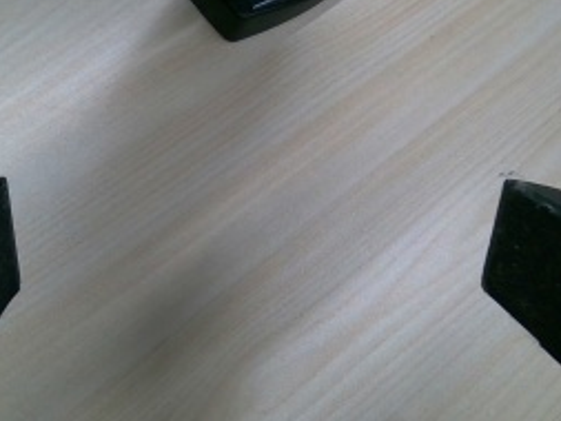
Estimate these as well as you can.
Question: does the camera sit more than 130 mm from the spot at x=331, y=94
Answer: Yes.

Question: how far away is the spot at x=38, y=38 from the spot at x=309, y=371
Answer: ~146 mm.

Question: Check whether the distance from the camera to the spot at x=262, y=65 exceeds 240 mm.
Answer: No.

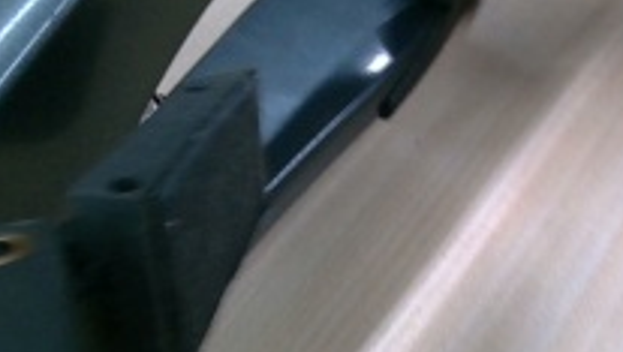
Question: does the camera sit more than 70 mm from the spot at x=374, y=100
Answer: Yes.

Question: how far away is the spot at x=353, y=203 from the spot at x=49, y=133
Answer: ~82 mm.

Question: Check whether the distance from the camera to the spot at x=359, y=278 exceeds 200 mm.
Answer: No.

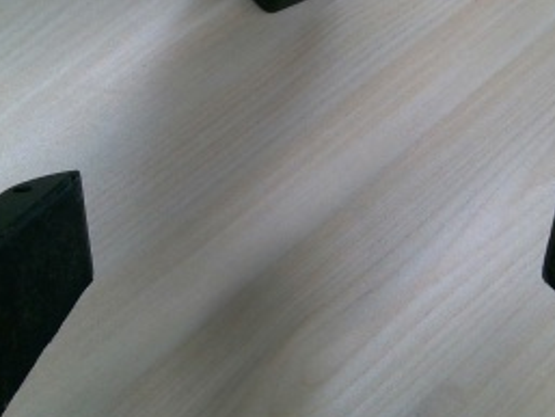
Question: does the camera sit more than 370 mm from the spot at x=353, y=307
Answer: No.

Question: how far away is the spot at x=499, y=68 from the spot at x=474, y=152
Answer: ~37 mm.

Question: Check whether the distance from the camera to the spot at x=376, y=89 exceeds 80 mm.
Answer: Yes.

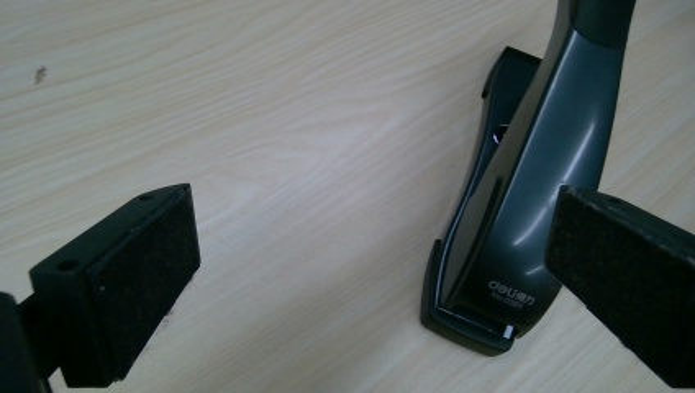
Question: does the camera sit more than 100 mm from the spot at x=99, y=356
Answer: No.

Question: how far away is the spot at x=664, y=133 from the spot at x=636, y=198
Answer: ~79 mm.

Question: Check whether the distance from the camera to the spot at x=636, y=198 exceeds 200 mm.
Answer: Yes.

